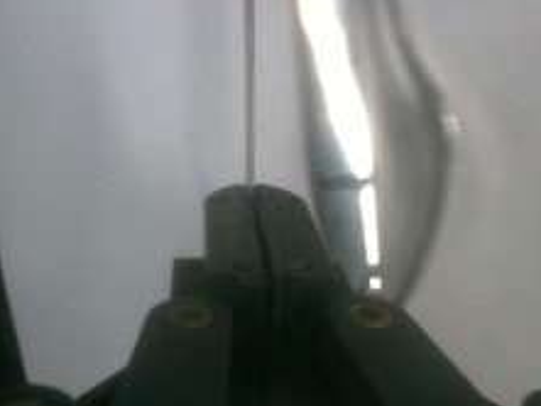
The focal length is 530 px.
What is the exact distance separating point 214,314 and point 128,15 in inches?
4.10

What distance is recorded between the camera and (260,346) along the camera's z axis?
0.262 ft

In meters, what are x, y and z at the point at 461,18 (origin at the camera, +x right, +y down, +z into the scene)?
(0.051, -0.050, 0.149)

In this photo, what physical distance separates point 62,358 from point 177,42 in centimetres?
9.0

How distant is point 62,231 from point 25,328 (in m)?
0.027

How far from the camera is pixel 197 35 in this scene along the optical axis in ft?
0.473

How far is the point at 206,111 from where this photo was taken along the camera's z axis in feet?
0.466

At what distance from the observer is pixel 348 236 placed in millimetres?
140

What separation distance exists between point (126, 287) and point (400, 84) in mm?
90

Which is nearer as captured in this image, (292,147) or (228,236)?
(228,236)

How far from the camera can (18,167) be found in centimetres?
13.7

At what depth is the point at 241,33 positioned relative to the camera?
0.145 metres

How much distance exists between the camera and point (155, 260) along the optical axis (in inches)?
5.37

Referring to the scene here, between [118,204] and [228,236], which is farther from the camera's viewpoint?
[118,204]

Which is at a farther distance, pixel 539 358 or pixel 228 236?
pixel 539 358

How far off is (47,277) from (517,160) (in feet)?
0.413

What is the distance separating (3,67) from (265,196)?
88mm

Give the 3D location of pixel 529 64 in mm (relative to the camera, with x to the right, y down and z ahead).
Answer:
(68, -37, 149)

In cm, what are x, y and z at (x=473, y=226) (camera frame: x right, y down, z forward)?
(5.1, 0.6, 14.3)

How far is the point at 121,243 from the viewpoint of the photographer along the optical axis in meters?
0.137

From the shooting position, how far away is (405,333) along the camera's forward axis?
0.228ft
